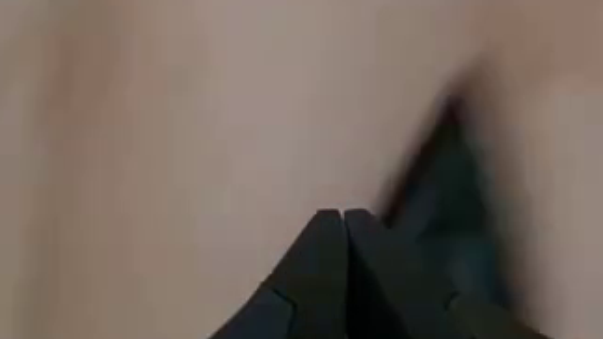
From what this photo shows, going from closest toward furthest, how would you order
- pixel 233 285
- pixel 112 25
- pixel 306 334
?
1. pixel 306 334
2. pixel 233 285
3. pixel 112 25

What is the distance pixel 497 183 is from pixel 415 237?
0.029m

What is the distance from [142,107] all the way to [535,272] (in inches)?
4.73

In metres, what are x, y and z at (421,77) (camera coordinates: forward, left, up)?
(0.183, -0.036, 0.028)

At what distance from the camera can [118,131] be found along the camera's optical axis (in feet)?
0.569

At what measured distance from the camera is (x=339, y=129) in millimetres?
177

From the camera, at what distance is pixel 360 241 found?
0.089 metres

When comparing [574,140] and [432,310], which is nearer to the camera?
[432,310]

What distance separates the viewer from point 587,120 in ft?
0.593

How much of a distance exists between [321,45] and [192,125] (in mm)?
47

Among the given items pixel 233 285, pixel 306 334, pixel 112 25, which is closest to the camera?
pixel 306 334

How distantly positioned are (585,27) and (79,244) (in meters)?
0.167

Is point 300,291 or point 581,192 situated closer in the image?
point 300,291

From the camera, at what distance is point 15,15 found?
0.184 metres

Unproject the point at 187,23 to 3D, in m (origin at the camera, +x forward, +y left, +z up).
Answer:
(0.185, 0.036, 0.046)

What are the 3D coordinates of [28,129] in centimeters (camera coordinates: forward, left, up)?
(17.3, 7.9, 1.2)

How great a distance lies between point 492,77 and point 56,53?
0.133m

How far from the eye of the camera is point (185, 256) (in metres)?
0.164

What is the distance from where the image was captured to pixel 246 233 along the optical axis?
0.166 m

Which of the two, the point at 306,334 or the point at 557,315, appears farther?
the point at 557,315

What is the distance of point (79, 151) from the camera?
171mm

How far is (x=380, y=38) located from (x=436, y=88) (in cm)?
2.3

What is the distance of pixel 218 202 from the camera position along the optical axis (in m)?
0.168
